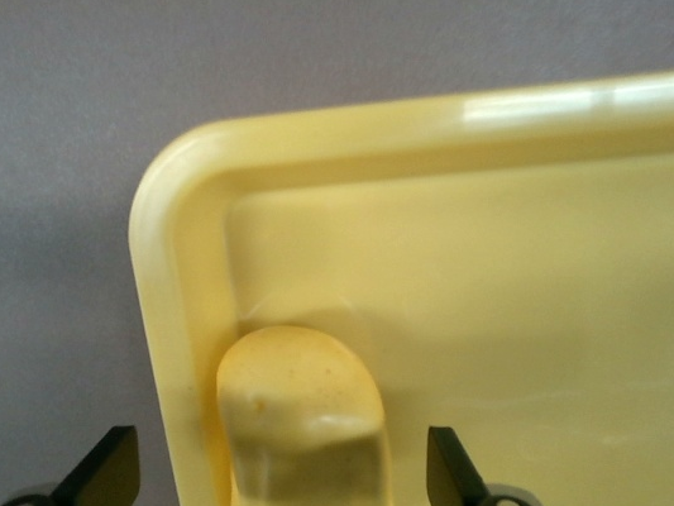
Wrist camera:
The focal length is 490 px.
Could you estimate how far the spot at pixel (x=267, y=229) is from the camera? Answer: 187 mm
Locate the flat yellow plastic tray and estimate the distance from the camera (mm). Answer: (x=514, y=268), 187 mm
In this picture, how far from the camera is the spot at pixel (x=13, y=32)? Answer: 177 mm
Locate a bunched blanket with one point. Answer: not in this picture
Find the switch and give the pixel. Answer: not visible
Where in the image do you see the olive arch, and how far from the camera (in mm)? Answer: no olive arch in this image
